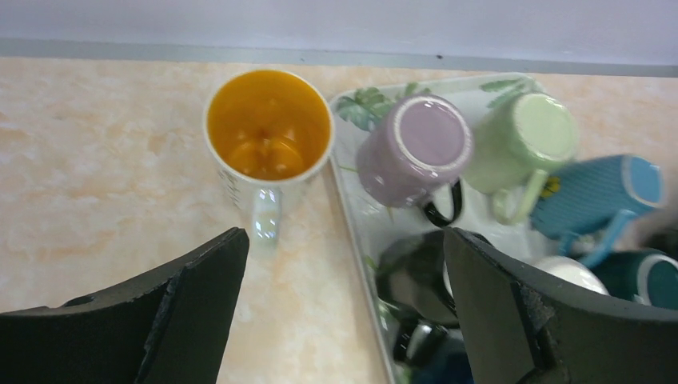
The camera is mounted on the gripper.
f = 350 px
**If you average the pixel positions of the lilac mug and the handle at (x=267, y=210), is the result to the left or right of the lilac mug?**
Left

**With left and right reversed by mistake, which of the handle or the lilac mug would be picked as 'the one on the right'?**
The handle

